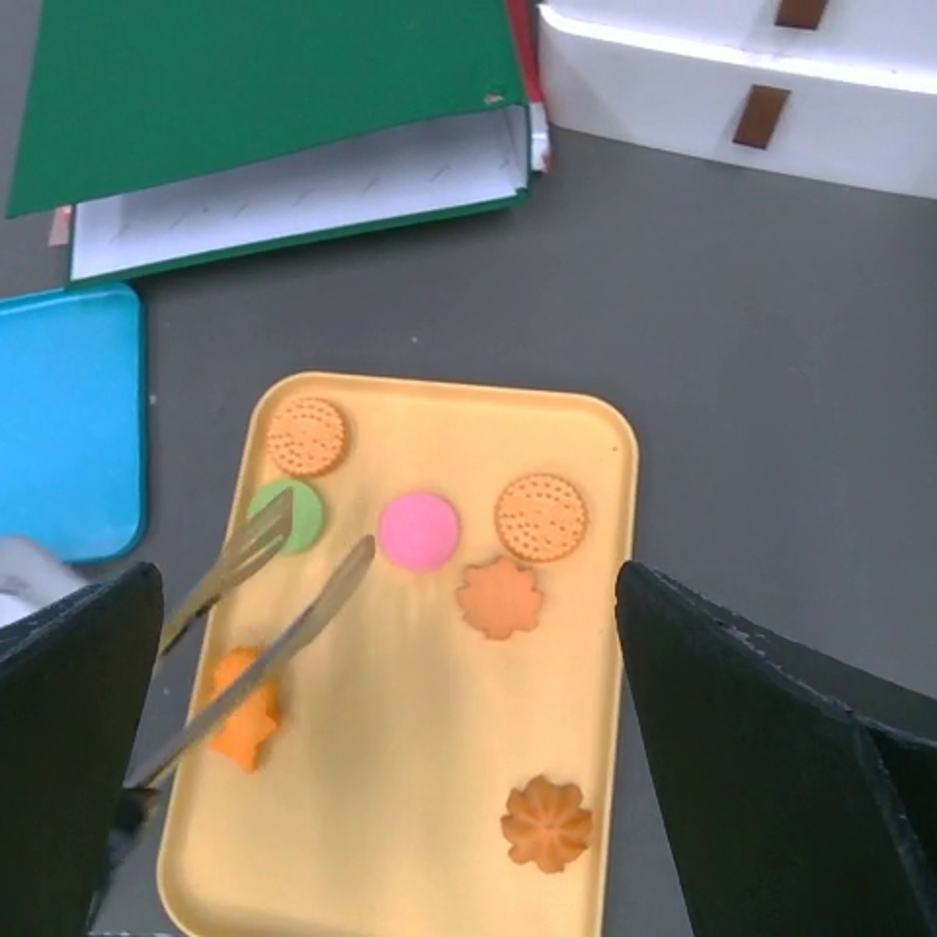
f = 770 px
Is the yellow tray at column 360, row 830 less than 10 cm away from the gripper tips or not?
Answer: No.
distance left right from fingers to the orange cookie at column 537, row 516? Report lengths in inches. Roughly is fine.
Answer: 3 in to the right to line up with the orange cookie at column 537, row 516.
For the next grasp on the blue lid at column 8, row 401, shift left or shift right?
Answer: Easy: left.
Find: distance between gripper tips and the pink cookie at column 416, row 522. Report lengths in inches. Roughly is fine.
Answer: About 11 in straight-line.
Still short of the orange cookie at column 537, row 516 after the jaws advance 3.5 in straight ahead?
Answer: Yes.
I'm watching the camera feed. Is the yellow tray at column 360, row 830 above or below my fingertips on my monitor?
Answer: In the frame, the yellow tray at column 360, row 830 is below the fingertips.
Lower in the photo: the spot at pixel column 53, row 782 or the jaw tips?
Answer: The spot at pixel column 53, row 782 is lower in the photo.
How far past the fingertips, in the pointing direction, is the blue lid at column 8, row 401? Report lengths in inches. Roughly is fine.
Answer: 11 in ahead.
